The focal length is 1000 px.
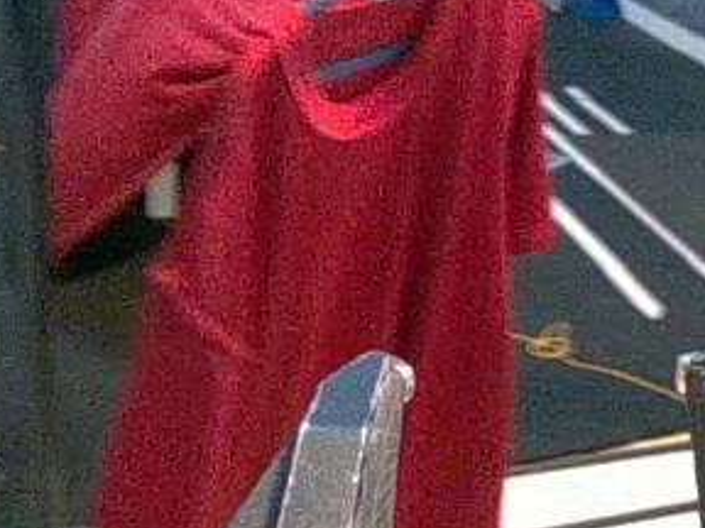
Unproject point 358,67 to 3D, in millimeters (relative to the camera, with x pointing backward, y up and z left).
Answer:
(-579, 115, -5)

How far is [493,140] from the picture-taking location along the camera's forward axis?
0.589 meters

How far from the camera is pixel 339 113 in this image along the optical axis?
1.868 feet

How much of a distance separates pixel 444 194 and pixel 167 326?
0.598 ft

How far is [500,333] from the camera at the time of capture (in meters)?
0.638

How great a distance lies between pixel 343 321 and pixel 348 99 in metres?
0.138

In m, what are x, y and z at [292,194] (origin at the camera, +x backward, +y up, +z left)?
(-0.548, 0.039, 0.031)

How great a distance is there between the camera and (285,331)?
22.66 inches

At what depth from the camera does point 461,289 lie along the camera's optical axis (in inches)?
24.56

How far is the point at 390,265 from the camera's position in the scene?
2.042 feet

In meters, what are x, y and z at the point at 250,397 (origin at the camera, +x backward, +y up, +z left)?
(-0.570, -0.074, 0.055)

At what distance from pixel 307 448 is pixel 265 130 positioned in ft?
1.504

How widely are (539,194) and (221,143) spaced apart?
0.228 m

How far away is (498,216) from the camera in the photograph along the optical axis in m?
0.607

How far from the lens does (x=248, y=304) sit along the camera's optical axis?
0.547 meters

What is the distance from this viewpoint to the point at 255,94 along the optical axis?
1.724ft
